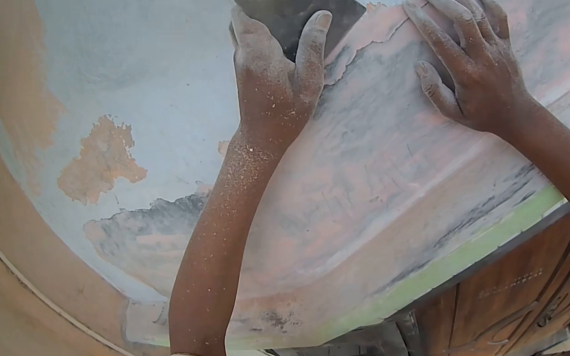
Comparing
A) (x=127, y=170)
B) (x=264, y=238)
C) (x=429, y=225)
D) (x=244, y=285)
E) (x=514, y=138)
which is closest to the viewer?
(x=514, y=138)

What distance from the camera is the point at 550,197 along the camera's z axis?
0.17 metres

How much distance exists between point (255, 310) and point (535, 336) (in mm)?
2361

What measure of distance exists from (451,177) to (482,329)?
3.834ft

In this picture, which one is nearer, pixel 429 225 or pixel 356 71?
pixel 356 71

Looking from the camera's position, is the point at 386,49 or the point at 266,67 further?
the point at 386,49

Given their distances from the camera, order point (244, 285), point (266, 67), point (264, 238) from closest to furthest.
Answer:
1. point (266, 67)
2. point (264, 238)
3. point (244, 285)

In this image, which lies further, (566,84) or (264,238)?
(264,238)

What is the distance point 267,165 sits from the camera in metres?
0.22

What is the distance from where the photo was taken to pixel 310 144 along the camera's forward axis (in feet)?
0.89

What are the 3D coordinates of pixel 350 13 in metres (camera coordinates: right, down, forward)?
(0.045, -0.126, 0.181)

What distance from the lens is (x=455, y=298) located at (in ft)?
2.22

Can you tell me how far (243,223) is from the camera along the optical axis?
237mm

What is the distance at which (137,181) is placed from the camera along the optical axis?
0.33 m

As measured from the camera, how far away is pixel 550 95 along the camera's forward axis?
189 mm

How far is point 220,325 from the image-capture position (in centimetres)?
26.3

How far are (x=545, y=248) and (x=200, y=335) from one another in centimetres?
86.5

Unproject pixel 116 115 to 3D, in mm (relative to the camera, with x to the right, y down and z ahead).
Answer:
(-196, -70, 270)

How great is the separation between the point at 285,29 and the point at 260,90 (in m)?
0.04

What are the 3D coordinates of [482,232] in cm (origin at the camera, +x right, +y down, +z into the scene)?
(18.5, 5.2, 21.1)

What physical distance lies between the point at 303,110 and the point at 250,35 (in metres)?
0.07

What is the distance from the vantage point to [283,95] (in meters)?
0.18

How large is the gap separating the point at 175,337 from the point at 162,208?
0.17m
